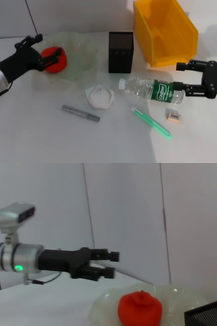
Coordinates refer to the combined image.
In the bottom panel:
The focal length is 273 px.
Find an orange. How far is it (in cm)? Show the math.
Location: (139, 310)
Edges: (117, 310), (161, 310)
Size in the image = 161 - 117 = 44 px
Actual size ≈ 8.3 cm
Distance from the camera = focal length × actual size / size in the image = 273 × 8.3 / 44 = 51.5 cm
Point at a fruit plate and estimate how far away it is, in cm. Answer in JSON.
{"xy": [107, 310], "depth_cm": 57.8}
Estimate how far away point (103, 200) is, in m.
0.879
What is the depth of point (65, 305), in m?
0.676
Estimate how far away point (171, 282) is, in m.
0.675
